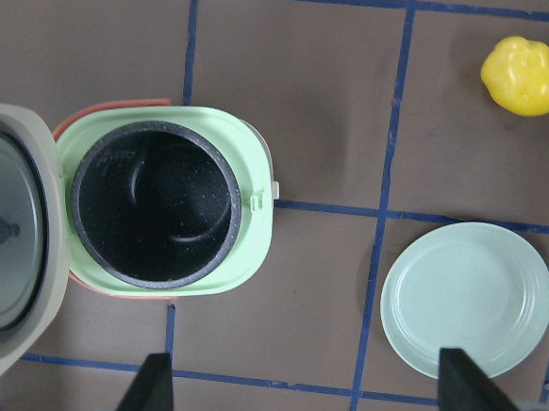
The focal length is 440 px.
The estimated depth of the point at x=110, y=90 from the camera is 0.51 m.
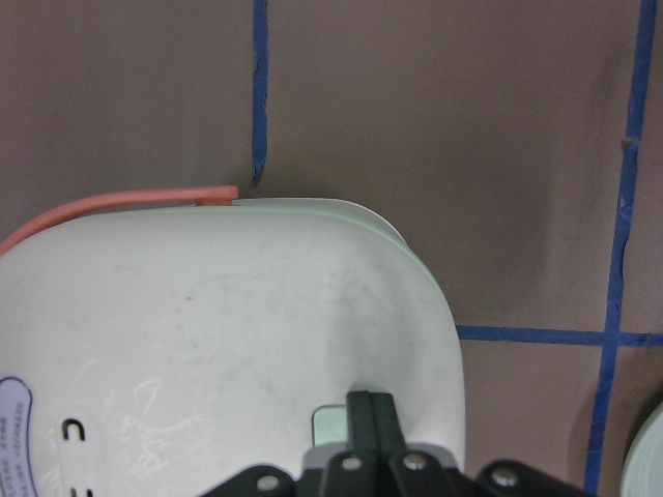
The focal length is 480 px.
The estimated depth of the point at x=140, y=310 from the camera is 0.15 m.
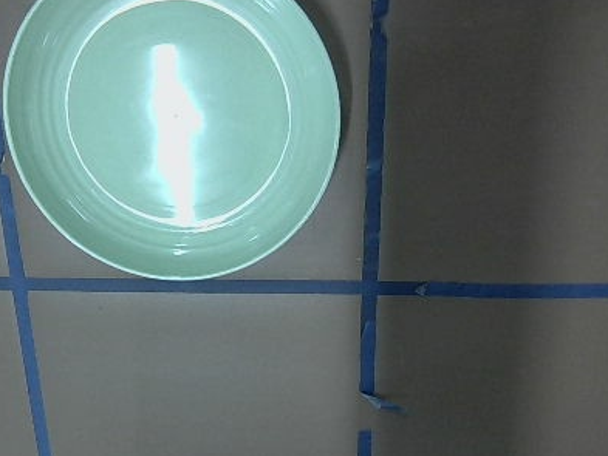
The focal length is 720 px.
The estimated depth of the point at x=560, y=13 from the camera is 0.41 m.
